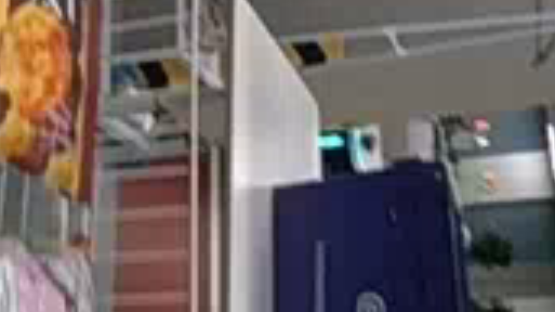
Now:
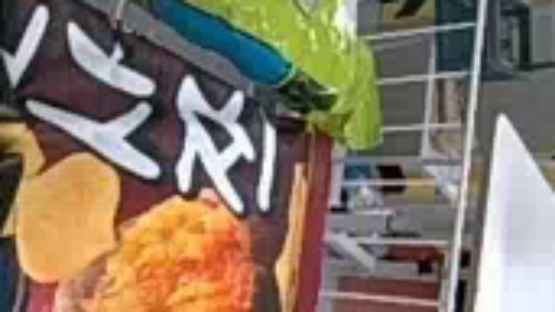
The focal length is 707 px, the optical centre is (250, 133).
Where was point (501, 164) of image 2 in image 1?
[241, 35]
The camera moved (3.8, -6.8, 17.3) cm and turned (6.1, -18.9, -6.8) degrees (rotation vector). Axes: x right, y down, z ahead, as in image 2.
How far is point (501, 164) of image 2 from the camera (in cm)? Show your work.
Same point in image 1: (241, 35)
Lens distortion: small
With the camera's turn undone = (241, 35) rotated by (-6.1, 18.9, 6.8) degrees = (489, 122)
Disparity in y = 122 - 164 = -42 px
Pixels from centre = 122 - 133 = -11 px
Depth = (focal length * move down - pixels from centre * move ahead) / disparity = (707 * (-6.8) - (-11) * 17.3) / (-42) = (-4807.6 - (-190.3)) / (-42) = -4617.3 / (-42) = 109.9 cm
